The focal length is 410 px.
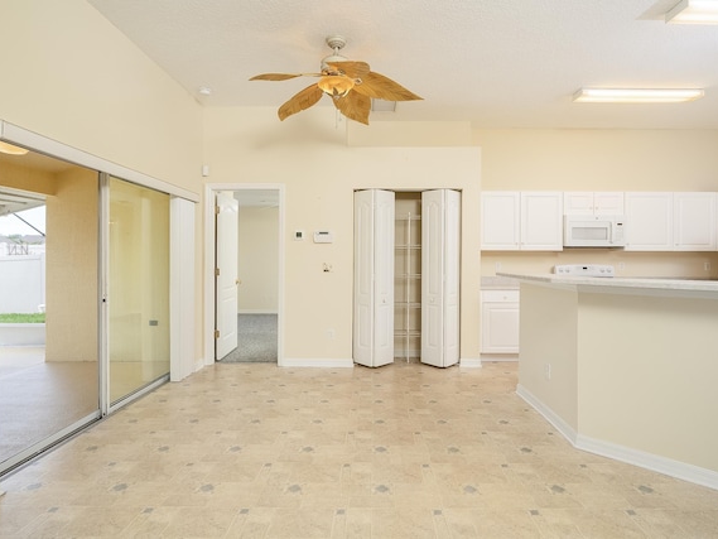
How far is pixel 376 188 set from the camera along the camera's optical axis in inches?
195

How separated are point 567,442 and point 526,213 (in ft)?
10.6

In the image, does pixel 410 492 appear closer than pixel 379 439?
Yes

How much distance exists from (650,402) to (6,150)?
421cm

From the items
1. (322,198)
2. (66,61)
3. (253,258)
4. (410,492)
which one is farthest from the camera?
(253,258)

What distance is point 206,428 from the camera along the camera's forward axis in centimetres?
314

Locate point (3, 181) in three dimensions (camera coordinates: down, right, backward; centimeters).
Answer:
(-56, -225, -265)

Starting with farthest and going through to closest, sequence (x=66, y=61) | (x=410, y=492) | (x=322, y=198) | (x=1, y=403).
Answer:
(x=322, y=198) > (x=1, y=403) > (x=66, y=61) > (x=410, y=492)

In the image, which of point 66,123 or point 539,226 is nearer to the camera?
point 66,123

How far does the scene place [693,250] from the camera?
17.3ft

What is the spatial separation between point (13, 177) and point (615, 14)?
173 inches

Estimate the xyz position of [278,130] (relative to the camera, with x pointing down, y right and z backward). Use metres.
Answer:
(-1.69, -0.98, -4.99)

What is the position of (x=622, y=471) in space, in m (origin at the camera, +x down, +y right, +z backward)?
(1.23, 1.61, -2.43)

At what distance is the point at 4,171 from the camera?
103 inches

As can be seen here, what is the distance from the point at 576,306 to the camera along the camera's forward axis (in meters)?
2.78

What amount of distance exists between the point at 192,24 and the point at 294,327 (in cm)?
322

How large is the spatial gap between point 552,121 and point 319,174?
3140 mm

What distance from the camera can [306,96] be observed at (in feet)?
10.8

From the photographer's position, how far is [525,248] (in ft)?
17.4

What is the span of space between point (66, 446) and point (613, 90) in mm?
5758

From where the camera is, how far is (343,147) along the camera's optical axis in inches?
196

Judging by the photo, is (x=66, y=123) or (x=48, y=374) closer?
(x=66, y=123)

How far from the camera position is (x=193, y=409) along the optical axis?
11.6 feet
